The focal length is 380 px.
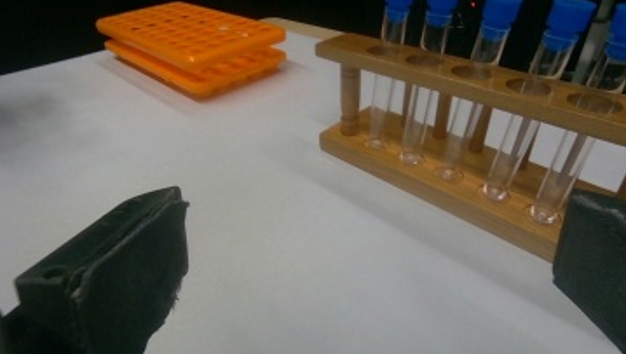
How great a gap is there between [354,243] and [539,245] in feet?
0.334

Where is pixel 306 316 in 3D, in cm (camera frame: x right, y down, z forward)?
(-0.3, 6.9, 18.6)

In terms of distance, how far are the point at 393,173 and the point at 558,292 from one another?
0.118 meters

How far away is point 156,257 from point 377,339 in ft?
0.432

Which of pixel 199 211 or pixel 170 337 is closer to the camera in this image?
pixel 170 337

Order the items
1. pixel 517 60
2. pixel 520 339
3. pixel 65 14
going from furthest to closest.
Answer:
pixel 517 60
pixel 65 14
pixel 520 339

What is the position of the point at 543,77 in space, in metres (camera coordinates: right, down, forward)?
(0.113, -0.049, 0.180)

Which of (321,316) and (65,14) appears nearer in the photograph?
(321,316)

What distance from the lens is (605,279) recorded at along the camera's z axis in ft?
0.227

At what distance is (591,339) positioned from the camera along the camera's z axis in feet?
0.539

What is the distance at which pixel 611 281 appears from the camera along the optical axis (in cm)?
6.8

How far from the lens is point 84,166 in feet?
1.017

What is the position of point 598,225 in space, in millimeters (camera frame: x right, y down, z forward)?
(56, 9, 70)

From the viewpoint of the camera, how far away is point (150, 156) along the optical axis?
316mm

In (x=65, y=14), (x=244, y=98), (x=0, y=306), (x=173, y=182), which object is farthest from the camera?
(x=65, y=14)

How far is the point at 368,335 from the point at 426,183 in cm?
10.7

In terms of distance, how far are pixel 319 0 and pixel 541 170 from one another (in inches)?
61.90

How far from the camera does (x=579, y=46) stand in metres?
1.820

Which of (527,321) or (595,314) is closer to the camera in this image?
(595,314)

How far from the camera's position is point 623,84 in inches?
6.45

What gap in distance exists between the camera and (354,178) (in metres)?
0.274

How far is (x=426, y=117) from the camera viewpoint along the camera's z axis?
0.788ft

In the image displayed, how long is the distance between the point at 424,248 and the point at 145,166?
22.1cm
